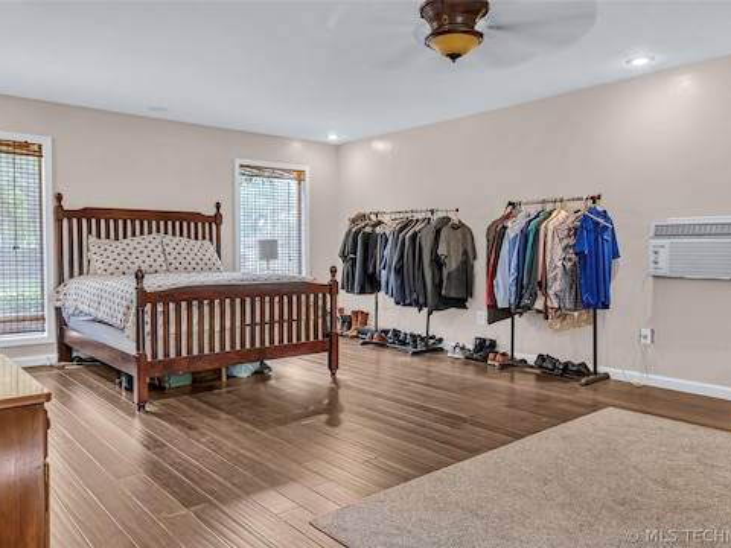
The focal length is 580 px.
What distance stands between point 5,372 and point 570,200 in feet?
14.8

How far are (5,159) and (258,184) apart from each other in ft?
8.50

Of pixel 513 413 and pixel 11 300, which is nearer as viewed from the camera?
pixel 513 413

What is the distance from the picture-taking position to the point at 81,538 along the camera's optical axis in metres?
2.24

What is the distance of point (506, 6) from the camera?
10.4 ft

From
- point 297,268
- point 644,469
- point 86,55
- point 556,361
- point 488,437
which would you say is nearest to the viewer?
point 644,469

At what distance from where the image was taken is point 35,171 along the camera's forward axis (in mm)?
5539

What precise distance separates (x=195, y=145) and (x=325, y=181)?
5.84 feet

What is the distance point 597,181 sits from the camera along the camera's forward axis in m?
4.90

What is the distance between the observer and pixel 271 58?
4177mm

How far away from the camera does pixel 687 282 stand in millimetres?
4332

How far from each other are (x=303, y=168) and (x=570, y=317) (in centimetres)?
398

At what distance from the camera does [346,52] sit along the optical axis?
402cm

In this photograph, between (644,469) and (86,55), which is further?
(86,55)

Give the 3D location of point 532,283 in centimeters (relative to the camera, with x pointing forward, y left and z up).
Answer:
(484, -142, -8)

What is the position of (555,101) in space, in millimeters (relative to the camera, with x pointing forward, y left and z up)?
(5169, -1724, 1569)

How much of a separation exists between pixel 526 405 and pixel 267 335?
2097mm

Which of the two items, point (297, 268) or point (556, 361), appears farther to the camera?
point (297, 268)

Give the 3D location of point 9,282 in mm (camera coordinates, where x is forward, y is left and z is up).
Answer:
(5416, 3259, -77)

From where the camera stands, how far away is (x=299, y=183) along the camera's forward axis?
742 centimetres

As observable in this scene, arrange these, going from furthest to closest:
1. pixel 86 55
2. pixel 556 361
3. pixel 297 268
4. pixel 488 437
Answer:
pixel 297 268 → pixel 556 361 → pixel 86 55 → pixel 488 437

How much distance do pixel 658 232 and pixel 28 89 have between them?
5.42 m

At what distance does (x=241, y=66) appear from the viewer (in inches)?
172
